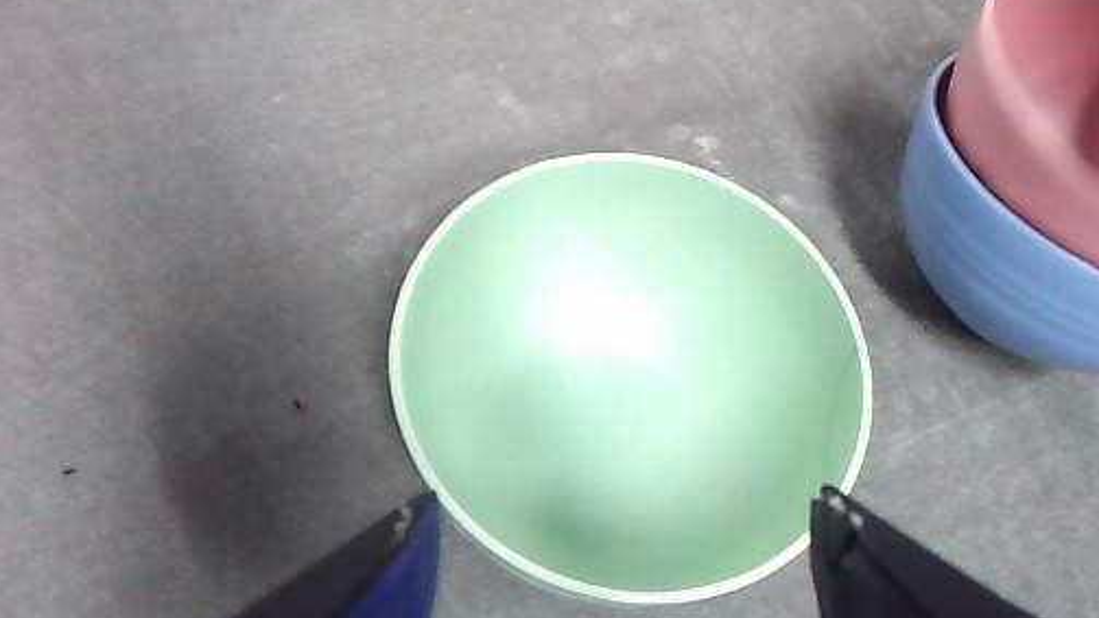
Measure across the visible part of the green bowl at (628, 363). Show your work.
True size ≈ 14.7 cm
Edges: (390, 377), (870, 377)
Size in the image = 870 - 390 = 480 px
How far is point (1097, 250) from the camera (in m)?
0.311
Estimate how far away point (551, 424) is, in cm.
36.1
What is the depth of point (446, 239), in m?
0.316
